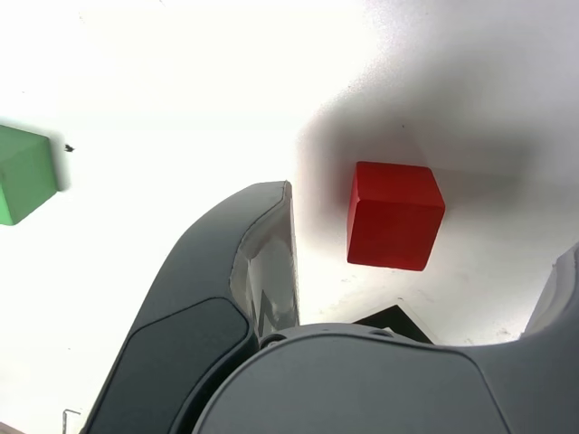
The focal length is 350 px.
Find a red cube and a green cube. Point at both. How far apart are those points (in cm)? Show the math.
Red cube: pixel (396, 215), depth ≈ 16.4 cm
Green cube: pixel (23, 173), depth ≈ 19.9 cm
Gap in the image plane ≈ 20.3 cm
Depth gap = 19.9 − 16.4 = 3.5 cm
Distance = √(gap in the image plane² + depth gap²) = √(20.3² + 3.5²) = 20.6 cm
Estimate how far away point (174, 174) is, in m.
0.214
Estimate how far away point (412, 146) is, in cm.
18.4
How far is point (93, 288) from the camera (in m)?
0.288
